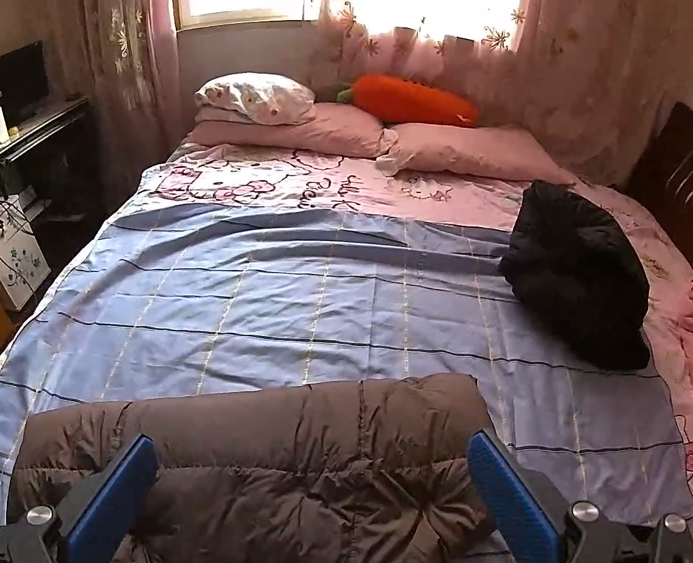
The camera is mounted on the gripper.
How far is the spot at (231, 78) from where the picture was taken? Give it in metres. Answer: Roughly 1.139 m.
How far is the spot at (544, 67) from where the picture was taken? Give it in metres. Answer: Roughly 1.177 m.
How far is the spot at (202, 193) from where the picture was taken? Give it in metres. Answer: Roughly 0.919 m.
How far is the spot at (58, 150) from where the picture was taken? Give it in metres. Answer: Roughly 1.304 m.
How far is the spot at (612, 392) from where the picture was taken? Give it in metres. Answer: Roughly 0.545 m.
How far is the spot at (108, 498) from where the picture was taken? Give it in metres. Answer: Roughly 0.061 m.
